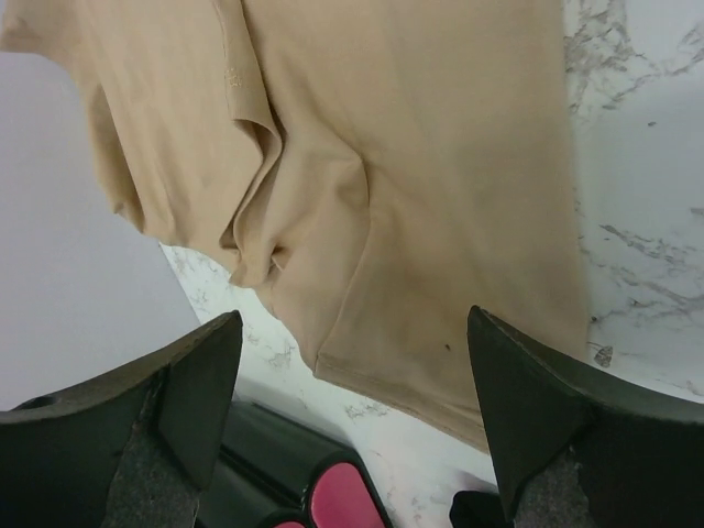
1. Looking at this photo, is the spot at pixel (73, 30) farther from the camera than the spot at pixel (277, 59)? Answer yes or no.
Yes.
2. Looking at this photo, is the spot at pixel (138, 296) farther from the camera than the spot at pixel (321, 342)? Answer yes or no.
Yes.
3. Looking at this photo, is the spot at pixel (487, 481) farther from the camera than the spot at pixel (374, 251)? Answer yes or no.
Yes.
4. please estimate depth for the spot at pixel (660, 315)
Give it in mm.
141 mm.
